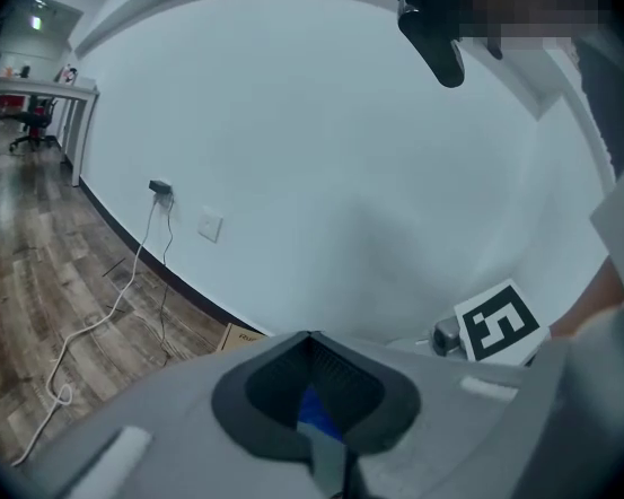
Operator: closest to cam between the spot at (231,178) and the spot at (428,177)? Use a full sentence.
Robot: In the depth comparison of the spot at (231,178) and the spot at (428,177), the closer one is the spot at (428,177).
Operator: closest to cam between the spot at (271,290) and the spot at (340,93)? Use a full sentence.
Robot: In the depth comparison of the spot at (271,290) and the spot at (340,93), the closer one is the spot at (340,93).
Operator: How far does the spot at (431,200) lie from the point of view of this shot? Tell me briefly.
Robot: The spot at (431,200) sits 15.3 in from the camera.
